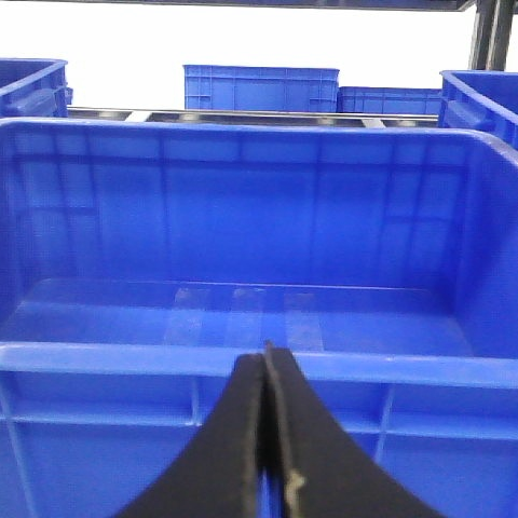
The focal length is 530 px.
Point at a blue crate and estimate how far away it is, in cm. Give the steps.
Pixel: (251, 89)
Endpoints: (185, 86), (337, 91)
Size in the image = √((337 - 185)² + (91 - 86)²) = 152 px
Real size ≈ 38.2 cm
Distance from the camera = focal length × real size / size in the image = 530 × 38.2 / 152 = 133.2 cm
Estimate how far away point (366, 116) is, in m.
1.13
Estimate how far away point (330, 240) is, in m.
0.50
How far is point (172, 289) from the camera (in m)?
0.52
